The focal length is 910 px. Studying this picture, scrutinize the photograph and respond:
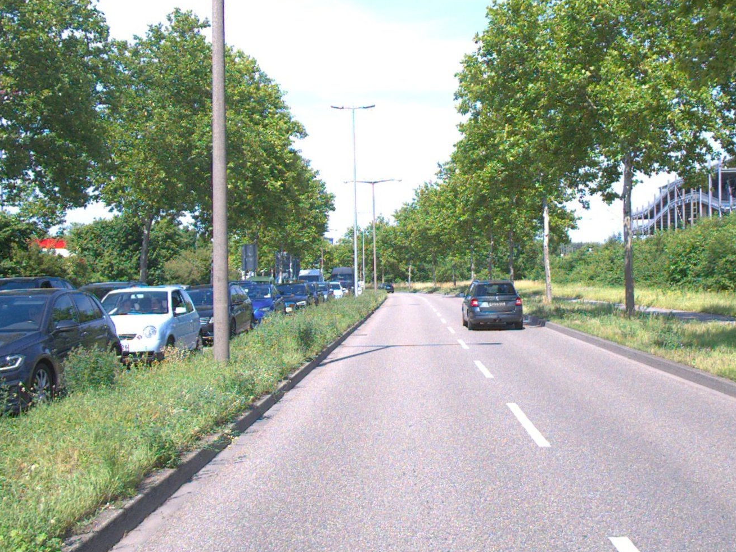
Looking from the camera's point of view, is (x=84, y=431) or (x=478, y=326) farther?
(x=478, y=326)

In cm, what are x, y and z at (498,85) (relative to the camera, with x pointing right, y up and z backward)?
(369, 516, -2555)

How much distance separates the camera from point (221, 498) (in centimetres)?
665

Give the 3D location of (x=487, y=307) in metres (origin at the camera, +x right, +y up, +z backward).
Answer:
(3.46, -0.86, -26.03)

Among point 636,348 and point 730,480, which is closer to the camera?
point 730,480

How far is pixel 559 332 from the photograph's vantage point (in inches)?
922

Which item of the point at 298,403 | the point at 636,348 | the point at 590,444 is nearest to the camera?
the point at 590,444

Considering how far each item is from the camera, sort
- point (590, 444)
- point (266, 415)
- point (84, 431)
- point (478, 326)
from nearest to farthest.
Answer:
point (84, 431) < point (590, 444) < point (266, 415) < point (478, 326)

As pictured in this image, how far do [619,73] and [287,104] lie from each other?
34177 mm

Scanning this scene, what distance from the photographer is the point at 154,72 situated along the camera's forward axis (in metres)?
38.1

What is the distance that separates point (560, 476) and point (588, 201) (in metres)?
36.5

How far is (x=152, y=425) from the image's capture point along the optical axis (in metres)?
7.00

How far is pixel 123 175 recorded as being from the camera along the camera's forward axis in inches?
1478

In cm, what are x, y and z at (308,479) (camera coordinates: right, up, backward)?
(-45, -148, -696)

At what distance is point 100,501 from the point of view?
5573 mm

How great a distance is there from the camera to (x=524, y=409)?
34.0ft

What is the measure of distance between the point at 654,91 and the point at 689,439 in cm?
1436

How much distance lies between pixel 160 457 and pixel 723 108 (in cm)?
2210

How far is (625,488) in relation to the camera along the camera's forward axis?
642 centimetres

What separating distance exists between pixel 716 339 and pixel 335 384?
797 centimetres

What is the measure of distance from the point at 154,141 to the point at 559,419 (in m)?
29.4

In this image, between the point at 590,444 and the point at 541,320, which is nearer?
the point at 590,444

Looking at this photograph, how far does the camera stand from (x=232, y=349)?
15.2 metres
